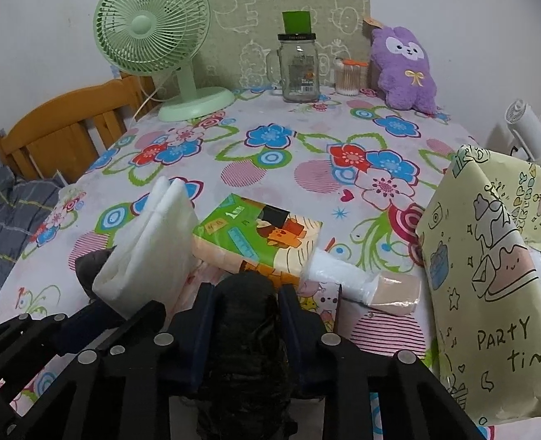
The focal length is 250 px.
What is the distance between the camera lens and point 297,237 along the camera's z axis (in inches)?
5.96

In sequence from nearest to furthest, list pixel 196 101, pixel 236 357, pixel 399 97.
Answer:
1. pixel 236 357
2. pixel 399 97
3. pixel 196 101

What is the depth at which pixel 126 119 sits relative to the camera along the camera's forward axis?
24.47 inches

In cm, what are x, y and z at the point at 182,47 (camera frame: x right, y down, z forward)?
(-13.8, -28.9, 33.3)

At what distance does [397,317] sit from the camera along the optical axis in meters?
0.153

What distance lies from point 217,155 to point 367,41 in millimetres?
467

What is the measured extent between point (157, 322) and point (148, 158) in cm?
29.7

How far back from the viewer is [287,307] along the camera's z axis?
9.9 centimetres

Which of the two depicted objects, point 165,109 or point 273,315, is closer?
point 273,315

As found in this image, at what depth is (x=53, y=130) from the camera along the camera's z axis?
59.7 cm

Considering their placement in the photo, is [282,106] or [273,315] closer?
[273,315]

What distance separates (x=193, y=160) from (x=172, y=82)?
391 mm

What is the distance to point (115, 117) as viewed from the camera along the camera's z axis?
1.940 feet

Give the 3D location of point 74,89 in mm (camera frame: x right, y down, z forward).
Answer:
(-587, -412, 530)

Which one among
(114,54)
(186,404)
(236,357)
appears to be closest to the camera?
(236,357)

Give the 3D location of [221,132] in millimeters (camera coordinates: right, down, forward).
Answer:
(-75, -138, 379)

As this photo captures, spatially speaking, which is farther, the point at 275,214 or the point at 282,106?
the point at 282,106

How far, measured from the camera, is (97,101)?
0.545m

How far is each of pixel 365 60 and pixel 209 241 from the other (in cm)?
58.5

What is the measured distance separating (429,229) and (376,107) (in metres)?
0.361

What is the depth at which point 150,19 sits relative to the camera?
0.884 ft

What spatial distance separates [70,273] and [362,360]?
10.49 inches

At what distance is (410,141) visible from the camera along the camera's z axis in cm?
32.7
